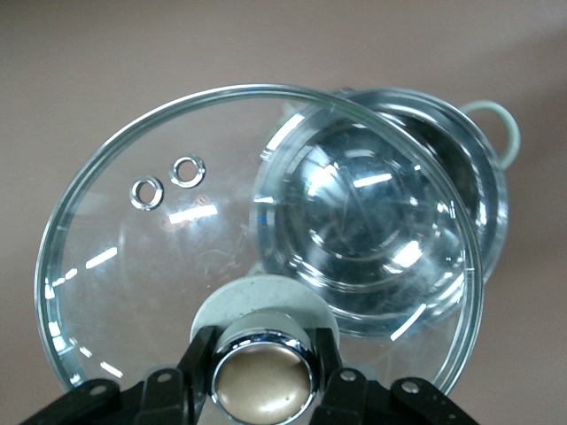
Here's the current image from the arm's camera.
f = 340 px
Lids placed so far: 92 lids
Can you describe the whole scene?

A clear round lid with a shiny tan-gold knob is in the foreground, with black gripper fingers beside the knob. Behind it, a shiny metal pot with a pale looped handle is partly seen through the lid. Everything is set against a plain brownish surface with bright reflections on the glass and metal.

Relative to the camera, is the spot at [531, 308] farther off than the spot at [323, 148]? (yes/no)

Yes

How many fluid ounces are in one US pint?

16 US fluid ounces

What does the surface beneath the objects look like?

It is a plain, smooth, tan-brown surface.

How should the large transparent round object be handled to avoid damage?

Grip it firmly by its knob and set it down gently, since it looks like glass and could chip or crack.

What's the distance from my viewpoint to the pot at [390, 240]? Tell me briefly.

Roughly 220 mm from the viewpoint.

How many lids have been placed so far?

So far, 92 lids have been placed.

